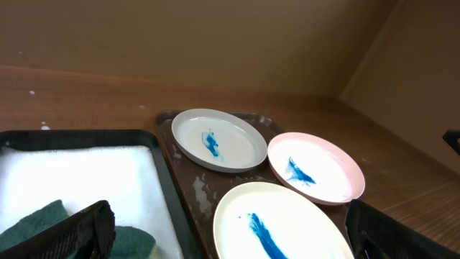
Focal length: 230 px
To be level with the white plate located at (305, 236), the gripper must still advance one hundred fifty millimetres.
In the plane at right angles to the fingers, the tool must move to align with the white plate located at (305, 236) by one hundred three millimetres right and one hundred ninety-eight millimetres down.
